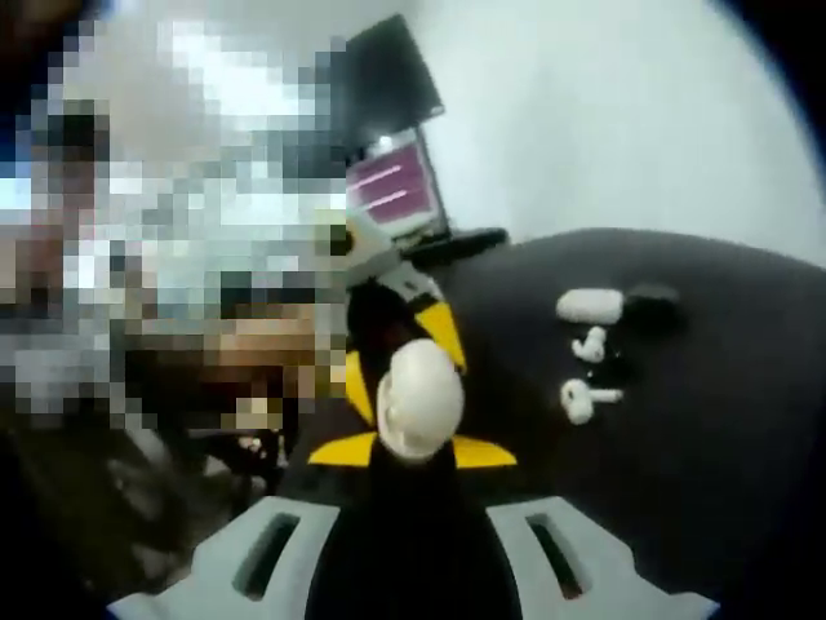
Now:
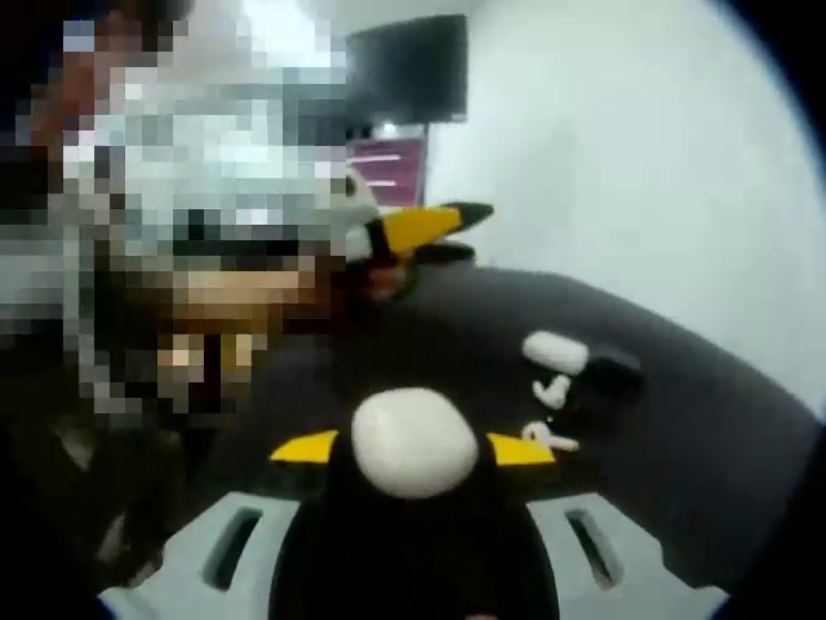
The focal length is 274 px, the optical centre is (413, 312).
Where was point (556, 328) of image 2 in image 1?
[588, 281]
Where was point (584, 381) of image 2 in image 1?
[622, 327]
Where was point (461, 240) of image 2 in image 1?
[489, 225]
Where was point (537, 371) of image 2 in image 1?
[574, 329]
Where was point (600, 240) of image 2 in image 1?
[615, 182]
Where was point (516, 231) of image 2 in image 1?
[536, 199]
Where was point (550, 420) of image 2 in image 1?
[590, 374]
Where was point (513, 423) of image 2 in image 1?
[552, 385]
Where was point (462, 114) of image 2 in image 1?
[439, 106]
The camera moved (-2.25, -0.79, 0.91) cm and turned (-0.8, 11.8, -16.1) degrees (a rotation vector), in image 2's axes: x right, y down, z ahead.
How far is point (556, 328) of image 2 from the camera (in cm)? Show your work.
Match in image 1: (588, 281)
Lens distortion: too large to triangulate
Depth ~ 30.0 cm
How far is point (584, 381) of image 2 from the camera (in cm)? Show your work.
Match in image 1: (622, 327)
Lens distortion: too large to triangulate
Depth ~ 18.3 cm
